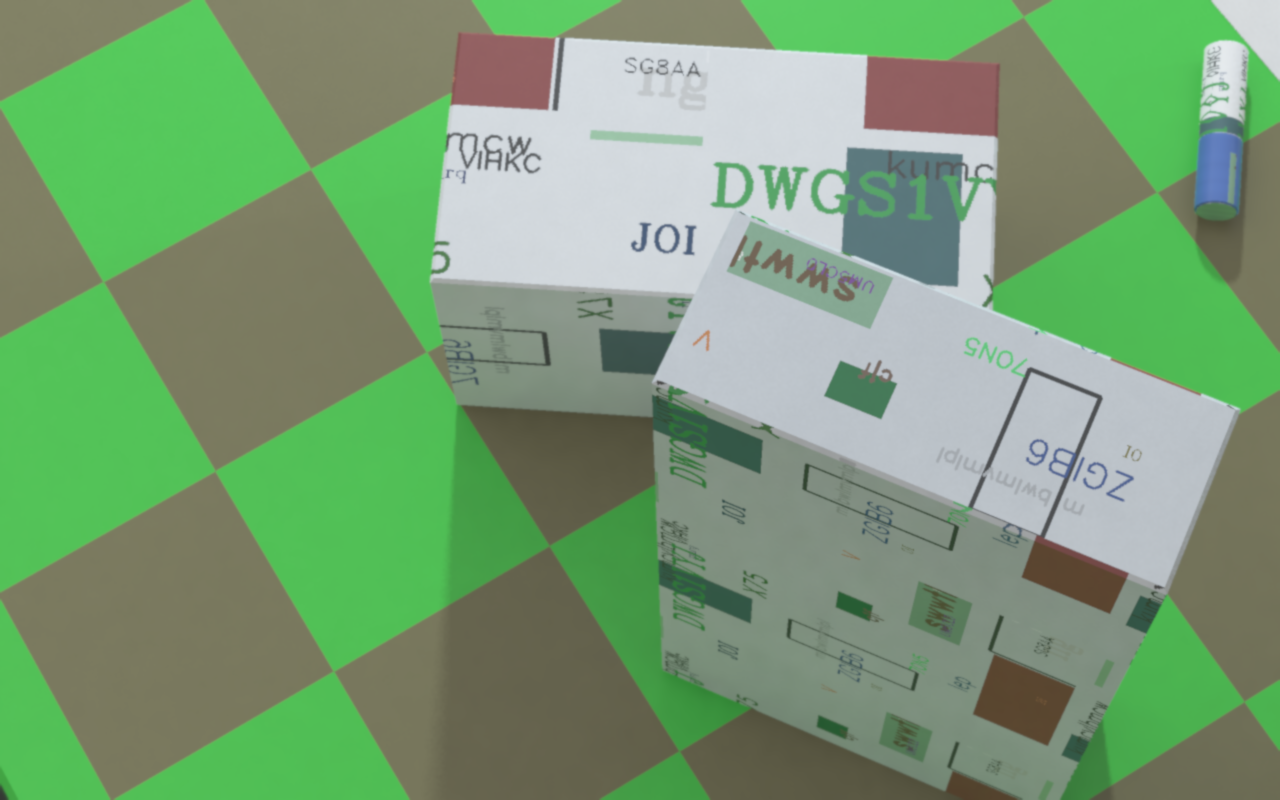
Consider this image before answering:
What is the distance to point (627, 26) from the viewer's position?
0.687 m

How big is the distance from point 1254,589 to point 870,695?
11.1cm

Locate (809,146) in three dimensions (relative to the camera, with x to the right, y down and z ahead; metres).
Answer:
(0.036, -0.054, 0.593)

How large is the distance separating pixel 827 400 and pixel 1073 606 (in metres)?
0.056

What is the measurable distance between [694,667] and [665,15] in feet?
0.567

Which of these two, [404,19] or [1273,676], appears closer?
[1273,676]

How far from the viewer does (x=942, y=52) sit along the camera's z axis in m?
0.682

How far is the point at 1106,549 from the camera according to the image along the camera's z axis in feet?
1.479

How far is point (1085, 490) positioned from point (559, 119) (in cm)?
18.5

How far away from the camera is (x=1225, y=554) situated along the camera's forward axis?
0.633 meters

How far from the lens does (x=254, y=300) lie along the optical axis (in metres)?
0.661

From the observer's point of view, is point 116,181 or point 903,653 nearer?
point 903,653

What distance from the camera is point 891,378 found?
463mm

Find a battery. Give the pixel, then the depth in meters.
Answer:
(1221, 131), 0.661 meters

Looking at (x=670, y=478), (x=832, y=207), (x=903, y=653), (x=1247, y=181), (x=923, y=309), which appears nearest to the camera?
(x=923, y=309)

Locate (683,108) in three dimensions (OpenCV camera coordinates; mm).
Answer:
(9, -63, 597)

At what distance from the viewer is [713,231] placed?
58.6 cm

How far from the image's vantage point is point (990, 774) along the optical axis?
1.921 ft
